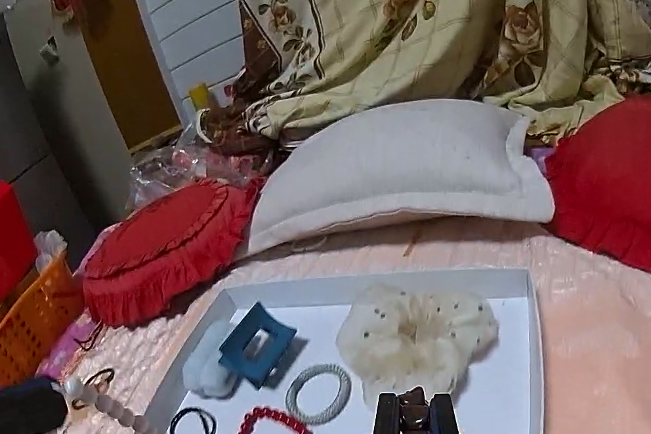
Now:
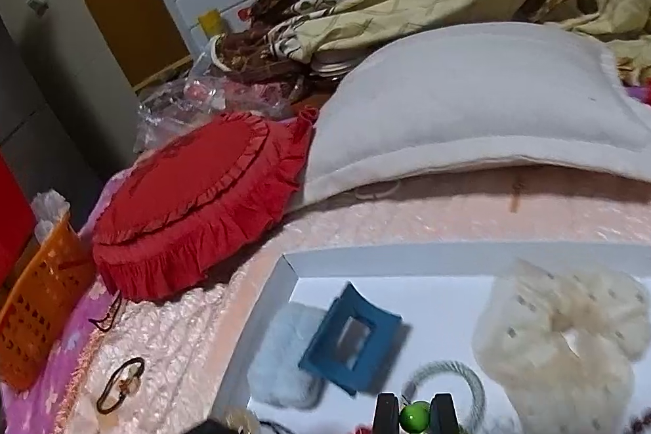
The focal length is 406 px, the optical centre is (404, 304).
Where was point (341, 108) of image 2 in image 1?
[281, 176]
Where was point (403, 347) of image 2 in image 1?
[299, 354]
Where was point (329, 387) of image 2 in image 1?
[243, 382]
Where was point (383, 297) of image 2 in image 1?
[289, 317]
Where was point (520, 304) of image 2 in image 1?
[375, 313]
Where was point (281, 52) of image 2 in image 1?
[254, 128]
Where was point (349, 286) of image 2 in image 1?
[257, 304]
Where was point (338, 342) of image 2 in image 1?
[247, 346]
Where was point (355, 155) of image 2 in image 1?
[286, 214]
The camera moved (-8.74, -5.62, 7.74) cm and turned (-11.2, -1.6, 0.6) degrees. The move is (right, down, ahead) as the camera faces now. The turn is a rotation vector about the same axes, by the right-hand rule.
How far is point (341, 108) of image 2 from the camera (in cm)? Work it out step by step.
In image 1: (281, 176)
Lens distortion: too large to triangulate
Estimated depth ≈ 39.4 cm
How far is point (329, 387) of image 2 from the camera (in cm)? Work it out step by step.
In image 1: (243, 382)
Lens distortion: too large to triangulate
Estimated depth ≈ 29.4 cm
